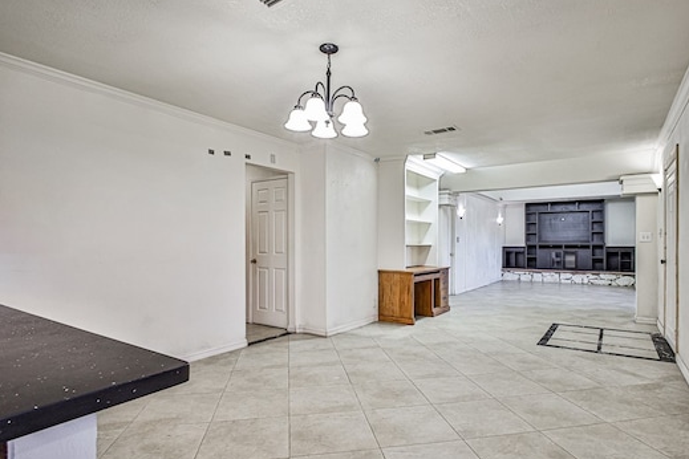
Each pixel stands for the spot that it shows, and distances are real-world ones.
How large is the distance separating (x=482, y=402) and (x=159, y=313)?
9.70ft

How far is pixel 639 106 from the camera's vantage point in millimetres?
3916

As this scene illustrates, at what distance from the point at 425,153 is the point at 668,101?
2.91m

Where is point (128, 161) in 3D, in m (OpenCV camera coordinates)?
(-1.88, -0.59, 3.68)

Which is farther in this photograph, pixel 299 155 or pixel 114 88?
pixel 299 155

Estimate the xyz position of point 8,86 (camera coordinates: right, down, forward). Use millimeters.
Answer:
(-2365, -999, 3039)

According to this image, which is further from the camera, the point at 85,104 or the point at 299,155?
the point at 299,155

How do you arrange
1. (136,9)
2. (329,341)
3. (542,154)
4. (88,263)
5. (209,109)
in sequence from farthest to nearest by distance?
1. (542,154)
2. (329,341)
3. (209,109)
4. (88,263)
5. (136,9)

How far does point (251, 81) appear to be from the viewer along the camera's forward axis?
3390 mm

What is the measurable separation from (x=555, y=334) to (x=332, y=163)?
12.0ft

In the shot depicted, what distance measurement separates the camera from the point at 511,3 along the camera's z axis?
2.28m

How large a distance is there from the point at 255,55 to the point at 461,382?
3059 mm

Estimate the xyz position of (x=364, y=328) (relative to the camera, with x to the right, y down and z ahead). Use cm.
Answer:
(28, 139, 562)

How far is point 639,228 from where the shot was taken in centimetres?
595

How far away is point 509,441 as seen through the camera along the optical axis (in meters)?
2.40

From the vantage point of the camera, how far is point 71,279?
3.28m

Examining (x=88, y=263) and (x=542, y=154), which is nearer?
(x=88, y=263)

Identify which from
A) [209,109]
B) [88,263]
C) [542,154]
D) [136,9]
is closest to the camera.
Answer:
[136,9]

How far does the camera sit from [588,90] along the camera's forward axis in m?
3.53

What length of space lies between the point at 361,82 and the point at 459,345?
3.10 metres

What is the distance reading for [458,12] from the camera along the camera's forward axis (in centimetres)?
237

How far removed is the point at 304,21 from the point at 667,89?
3.17 metres

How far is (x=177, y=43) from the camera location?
280 centimetres
